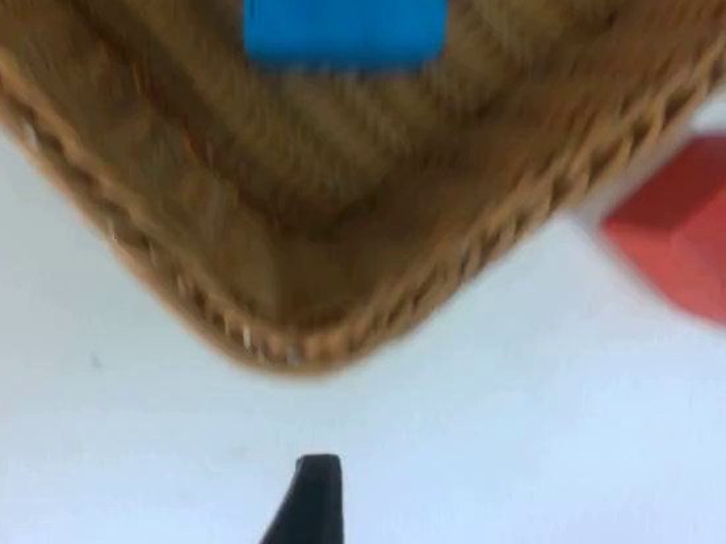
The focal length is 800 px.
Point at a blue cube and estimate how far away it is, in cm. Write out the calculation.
Pixel: (345, 9)
Endpoints: (243, 13), (447, 13)
Size in the image = 447 - 243 = 204 px
Actual size ≈ 4.9 cm
Distance from the camera = focal length * actual size / size in the image = 800 * 4.9 / 204 = 19.2 cm
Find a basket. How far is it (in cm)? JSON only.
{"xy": [280, 297], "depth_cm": 22.3}
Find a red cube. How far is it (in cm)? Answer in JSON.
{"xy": [675, 238], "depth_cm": 23.0}
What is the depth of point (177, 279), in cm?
20.4
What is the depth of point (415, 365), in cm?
27.7
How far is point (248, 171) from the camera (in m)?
0.26
